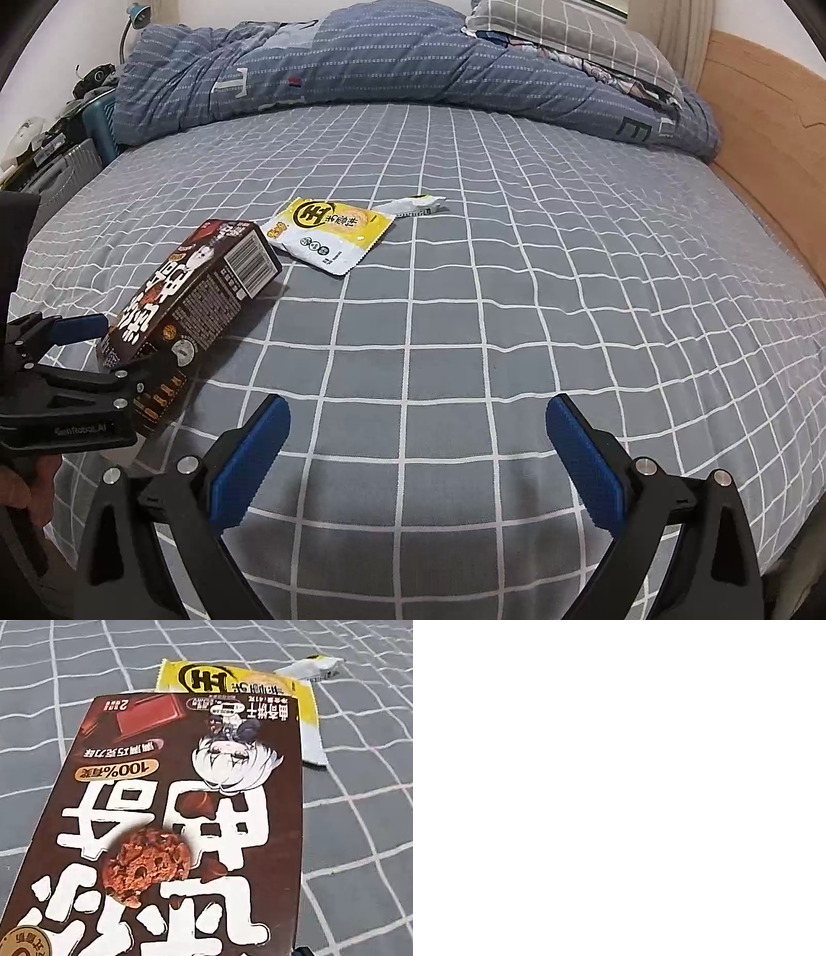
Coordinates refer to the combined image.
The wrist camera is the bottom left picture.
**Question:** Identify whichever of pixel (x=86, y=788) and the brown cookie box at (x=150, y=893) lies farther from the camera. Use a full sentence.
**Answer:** Seen from the camera, of pixel (x=86, y=788) and the brown cookie box at (x=150, y=893) the further one is pixel (x=86, y=788).

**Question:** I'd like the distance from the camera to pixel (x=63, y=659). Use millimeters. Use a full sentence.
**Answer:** The depth of pixel (x=63, y=659) is 278 mm.

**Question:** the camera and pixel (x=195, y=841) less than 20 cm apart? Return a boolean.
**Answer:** True

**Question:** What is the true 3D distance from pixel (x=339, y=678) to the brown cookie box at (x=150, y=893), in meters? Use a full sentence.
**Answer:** The vector from pixel (x=339, y=678) to the brown cookie box at (x=150, y=893) has a length of 0.274 m.

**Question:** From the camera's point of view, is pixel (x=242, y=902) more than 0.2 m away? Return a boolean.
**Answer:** False

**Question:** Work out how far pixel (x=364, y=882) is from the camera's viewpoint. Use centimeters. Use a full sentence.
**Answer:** From the lens, pixel (x=364, y=882) is about 17.8 cm away.

